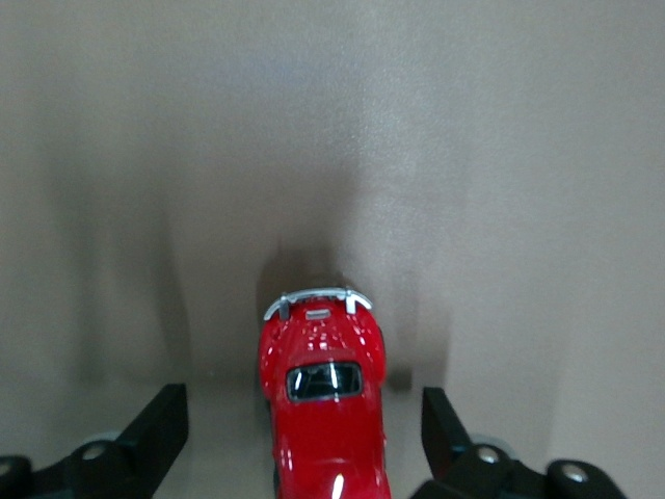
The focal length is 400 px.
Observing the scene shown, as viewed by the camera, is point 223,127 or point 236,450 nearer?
point 223,127

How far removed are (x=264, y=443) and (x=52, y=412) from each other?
0.270 feet

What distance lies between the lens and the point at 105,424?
156 millimetres

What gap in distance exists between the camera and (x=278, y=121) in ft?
0.464

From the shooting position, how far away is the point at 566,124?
15.1 centimetres

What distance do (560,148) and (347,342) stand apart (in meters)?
0.110

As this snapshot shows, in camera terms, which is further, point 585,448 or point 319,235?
point 585,448

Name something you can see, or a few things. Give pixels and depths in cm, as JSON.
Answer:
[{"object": "toy", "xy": [324, 411], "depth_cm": 12.2}]

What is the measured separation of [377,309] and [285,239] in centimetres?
4.5

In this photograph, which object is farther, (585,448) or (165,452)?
(585,448)

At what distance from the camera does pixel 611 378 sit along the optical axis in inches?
6.84

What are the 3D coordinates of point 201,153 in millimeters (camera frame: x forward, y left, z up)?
(141, 47, 34)

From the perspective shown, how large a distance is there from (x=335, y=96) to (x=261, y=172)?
3.7 centimetres

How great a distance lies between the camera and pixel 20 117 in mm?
134

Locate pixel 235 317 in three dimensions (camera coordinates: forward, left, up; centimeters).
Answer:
(15.3, 3.8, -2.5)

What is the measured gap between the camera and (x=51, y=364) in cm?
15.0

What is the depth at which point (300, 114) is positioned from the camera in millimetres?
142

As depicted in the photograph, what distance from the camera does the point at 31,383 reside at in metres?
0.151
